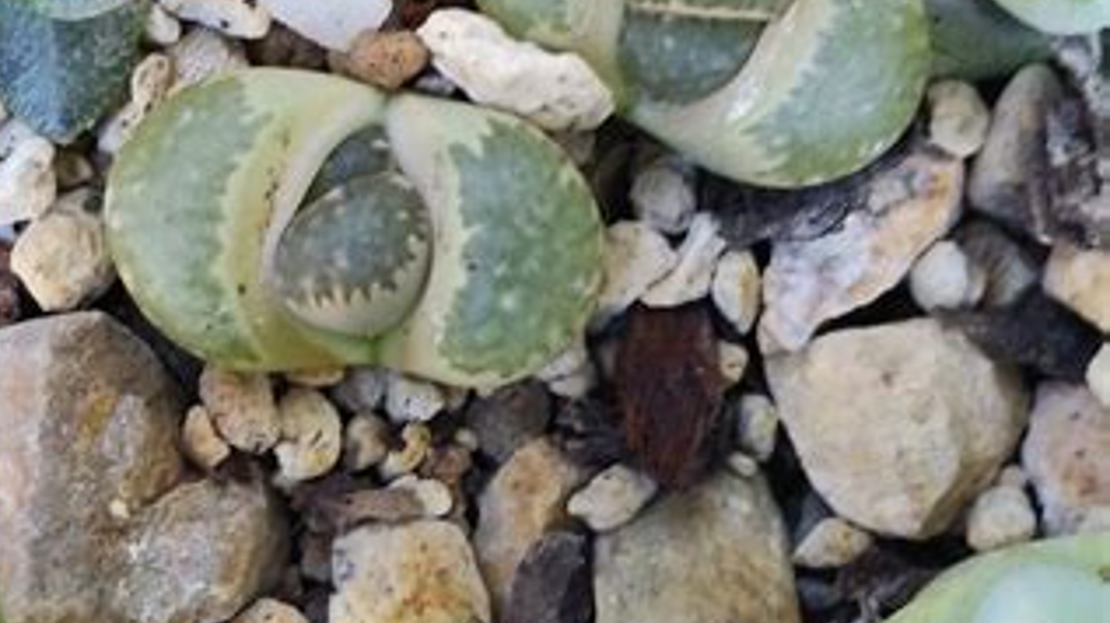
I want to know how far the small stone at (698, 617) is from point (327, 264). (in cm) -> 3.1 centimetres
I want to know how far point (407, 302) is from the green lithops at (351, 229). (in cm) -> 0.6 centimetres
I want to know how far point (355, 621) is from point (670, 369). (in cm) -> 2.4 centimetres
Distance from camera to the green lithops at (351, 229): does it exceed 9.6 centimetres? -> yes
